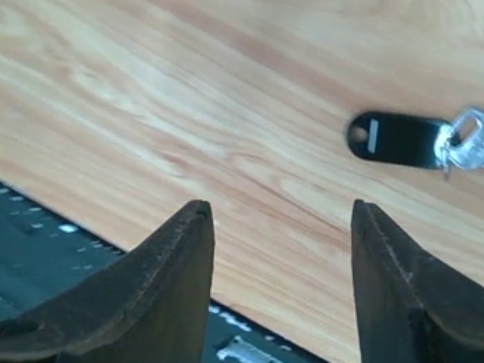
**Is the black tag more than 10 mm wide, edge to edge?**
yes

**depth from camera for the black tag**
Along the camera's viewing axis, the black tag is 258 mm out.

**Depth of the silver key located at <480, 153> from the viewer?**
Along the camera's viewing axis, the silver key located at <480, 153> is 252 mm out.

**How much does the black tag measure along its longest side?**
The maximum extent of the black tag is roughly 39 mm.

